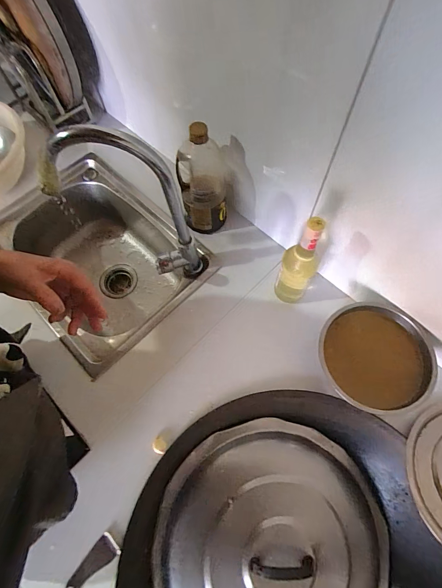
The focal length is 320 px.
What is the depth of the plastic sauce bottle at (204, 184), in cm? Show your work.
Edge pixels: (190, 124), (215, 232)
Physical span: about 23.7 cm
Span in pixels = sqrt((215 - 190)^2 + (232 - 124)^2) = 111 px
Depth = focal length * physical span / span in pixels = 320 * 23.7 / 111 = 68.3 cm
